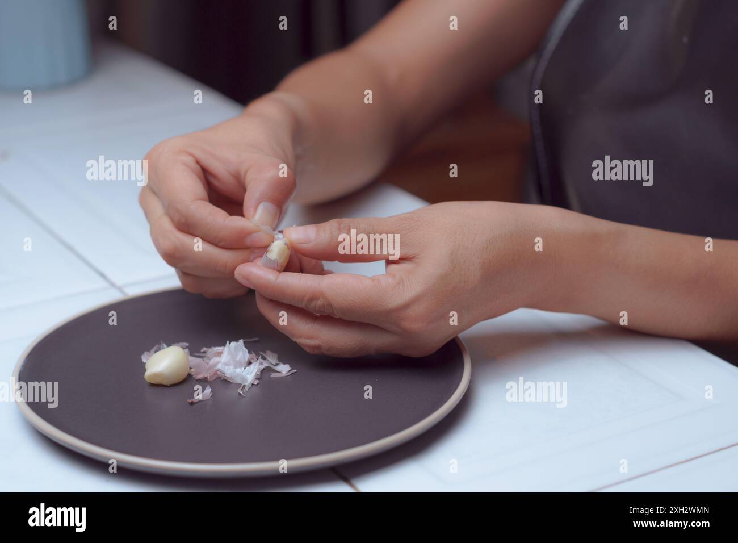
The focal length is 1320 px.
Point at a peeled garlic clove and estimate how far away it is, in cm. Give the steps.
Pixel: (167, 366)
Edge pixels: (143, 377), (189, 356)
Size in the image = √((189 - 143)² + (377 - 356)²) = 51 px
True size ≈ 2.5 cm
Depth = focal length · true size / size in the image = 1320 · 2.5 / 51 = 64.7 cm
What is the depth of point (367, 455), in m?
0.604
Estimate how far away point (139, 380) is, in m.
0.659
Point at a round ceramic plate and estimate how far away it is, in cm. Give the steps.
Pixel: (227, 419)
Edge pixels: (13, 375), (452, 408)
Size in the image = √((452 - 13)² + (408 - 375)²) = 440 px
True size ≈ 21.5 cm
Depth = focal length · true size / size in the image = 1320 · 21.5 / 440 = 64.5 cm
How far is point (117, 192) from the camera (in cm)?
93.6
